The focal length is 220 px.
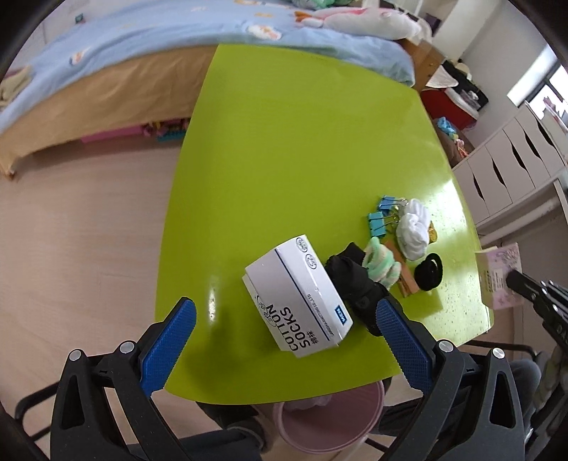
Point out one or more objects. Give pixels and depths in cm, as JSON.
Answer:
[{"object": "white rectangular cardboard box", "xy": [298, 296], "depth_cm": 11.6}]

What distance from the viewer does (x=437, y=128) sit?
0.995 m

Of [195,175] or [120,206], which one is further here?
[120,206]

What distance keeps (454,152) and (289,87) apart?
3.966 feet

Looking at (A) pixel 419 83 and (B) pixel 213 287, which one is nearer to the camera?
(B) pixel 213 287

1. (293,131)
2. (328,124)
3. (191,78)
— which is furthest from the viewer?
(191,78)

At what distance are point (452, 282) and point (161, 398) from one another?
2.202ft

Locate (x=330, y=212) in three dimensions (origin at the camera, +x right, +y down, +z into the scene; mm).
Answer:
(42, -27, 209)

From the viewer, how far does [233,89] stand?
0.251 metres

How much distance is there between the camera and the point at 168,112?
48.1 cm

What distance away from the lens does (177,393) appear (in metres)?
0.126

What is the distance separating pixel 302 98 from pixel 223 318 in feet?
0.984

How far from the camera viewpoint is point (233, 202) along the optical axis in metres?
0.191

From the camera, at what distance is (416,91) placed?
0.402 meters

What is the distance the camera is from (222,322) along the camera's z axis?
0.155m

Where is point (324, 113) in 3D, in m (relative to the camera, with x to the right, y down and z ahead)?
(0.053, -0.178, 0.267)

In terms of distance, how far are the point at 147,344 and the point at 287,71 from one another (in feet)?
1.337

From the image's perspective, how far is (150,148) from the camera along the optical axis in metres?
0.623
